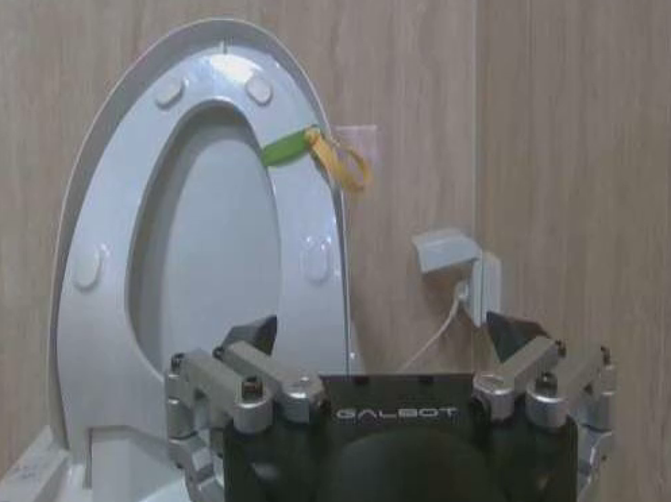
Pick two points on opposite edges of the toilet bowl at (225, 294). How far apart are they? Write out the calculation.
Actual span ~ 39.6 cm
Edges: (57, 250), (352, 328)
Span in the image = sqrt((352 - 57)**2 + (328 - 250)**2) = 305 px
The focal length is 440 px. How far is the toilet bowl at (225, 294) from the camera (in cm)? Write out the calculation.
Distance = focal length * actual span / span in the image = 440 * 39.6 / 305 = 57.1 cm
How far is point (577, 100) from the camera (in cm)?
56.6
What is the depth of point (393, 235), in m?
0.960
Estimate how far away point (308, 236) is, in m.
0.586
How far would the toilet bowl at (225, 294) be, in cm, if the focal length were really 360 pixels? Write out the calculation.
Distance = focal length * actual span / span in the image = 360 * 39.6 / 305 = 46.7 cm
